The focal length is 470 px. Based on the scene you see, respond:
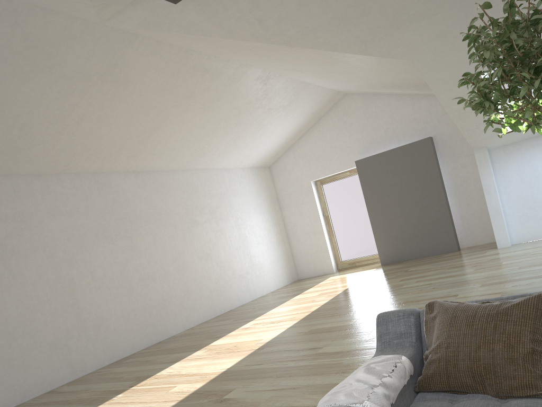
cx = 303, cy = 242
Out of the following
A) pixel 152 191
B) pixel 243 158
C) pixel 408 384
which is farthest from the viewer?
pixel 243 158

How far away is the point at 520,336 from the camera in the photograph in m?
1.70

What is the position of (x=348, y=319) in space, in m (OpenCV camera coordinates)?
(0.53, 0.90, 5.54)

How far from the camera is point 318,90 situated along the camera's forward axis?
356 inches

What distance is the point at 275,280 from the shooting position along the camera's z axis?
1044 cm

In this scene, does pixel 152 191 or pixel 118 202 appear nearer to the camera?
pixel 118 202

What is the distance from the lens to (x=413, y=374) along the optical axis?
77.1 inches

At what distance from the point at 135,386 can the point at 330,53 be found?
14.1 ft

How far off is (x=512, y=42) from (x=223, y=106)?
6.13m

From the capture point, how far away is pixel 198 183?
897 cm

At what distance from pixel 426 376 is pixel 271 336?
3.95 metres

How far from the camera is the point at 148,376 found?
5.28 m

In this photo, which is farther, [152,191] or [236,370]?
[152,191]

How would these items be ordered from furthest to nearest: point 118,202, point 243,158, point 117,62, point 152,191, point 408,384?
point 243,158 → point 152,191 → point 118,202 → point 117,62 → point 408,384

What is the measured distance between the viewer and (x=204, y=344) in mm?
6270

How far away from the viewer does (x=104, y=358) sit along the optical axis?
21.7 ft

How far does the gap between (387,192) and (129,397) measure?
21.3 feet

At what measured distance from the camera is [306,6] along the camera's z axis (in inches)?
185

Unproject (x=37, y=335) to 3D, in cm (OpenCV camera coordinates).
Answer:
(-334, 117, 591)

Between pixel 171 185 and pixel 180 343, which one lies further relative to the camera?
pixel 171 185

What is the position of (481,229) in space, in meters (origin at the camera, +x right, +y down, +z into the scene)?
(3.41, -0.26, 9.01)

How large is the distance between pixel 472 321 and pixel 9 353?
5.70 metres

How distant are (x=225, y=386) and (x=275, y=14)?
3.65 metres
